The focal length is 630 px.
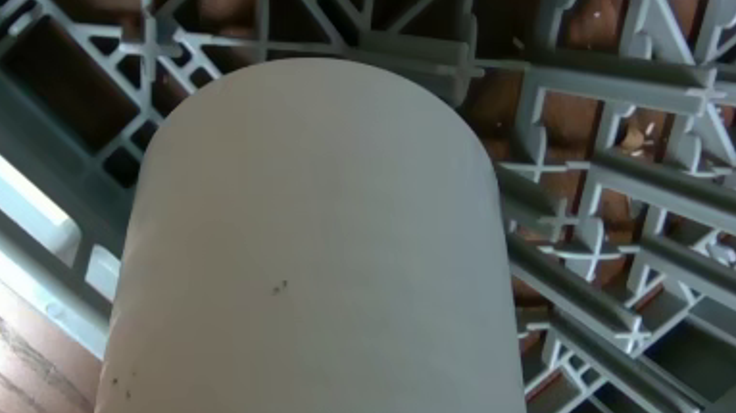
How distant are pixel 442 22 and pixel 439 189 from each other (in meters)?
0.158

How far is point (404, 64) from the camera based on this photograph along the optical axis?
232mm

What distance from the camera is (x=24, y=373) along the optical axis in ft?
0.774

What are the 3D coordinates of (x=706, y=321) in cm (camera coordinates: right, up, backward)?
(15.9, -5.5, -30.9)

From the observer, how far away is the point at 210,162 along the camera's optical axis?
9.0cm

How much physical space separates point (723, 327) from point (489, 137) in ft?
0.488

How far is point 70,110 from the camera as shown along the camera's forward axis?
20.5 centimetres

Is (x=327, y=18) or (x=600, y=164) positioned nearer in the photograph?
(x=327, y=18)

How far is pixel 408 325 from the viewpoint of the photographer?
7.7 cm

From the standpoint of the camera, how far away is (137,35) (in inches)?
8.02

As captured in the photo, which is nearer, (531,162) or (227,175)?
(227,175)

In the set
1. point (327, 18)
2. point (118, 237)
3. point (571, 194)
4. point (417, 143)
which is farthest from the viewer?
point (571, 194)

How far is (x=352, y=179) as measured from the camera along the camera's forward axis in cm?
8.7

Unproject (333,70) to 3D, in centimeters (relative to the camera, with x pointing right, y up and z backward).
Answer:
(-0.6, 2.1, -10.1)

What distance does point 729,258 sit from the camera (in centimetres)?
31.2

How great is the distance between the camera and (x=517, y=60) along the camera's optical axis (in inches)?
9.93

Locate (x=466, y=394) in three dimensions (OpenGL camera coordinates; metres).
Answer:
(0.012, -0.023, -0.077)

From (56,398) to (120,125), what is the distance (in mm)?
122

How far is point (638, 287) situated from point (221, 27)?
0.722 feet

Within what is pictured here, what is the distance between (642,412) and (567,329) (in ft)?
0.186

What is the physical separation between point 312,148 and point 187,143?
21 millimetres

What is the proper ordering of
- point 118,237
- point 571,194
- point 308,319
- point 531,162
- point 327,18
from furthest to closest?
1. point 571,194
2. point 531,162
3. point 327,18
4. point 118,237
5. point 308,319

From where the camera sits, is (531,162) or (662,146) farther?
(662,146)
